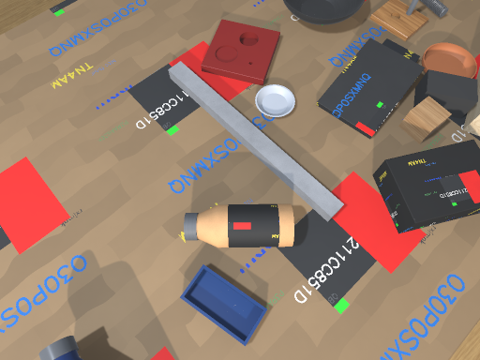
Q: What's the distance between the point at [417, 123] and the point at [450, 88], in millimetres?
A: around 65 millimeters
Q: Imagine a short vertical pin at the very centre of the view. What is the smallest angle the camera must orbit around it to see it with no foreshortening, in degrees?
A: around 66°
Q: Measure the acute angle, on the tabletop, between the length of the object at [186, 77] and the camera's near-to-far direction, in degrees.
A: around 43°
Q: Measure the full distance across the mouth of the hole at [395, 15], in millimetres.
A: around 15 millimeters
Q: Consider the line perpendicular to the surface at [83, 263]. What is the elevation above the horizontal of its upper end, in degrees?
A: around 90°
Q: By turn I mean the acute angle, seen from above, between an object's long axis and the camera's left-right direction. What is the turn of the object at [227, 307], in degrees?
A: around 34°
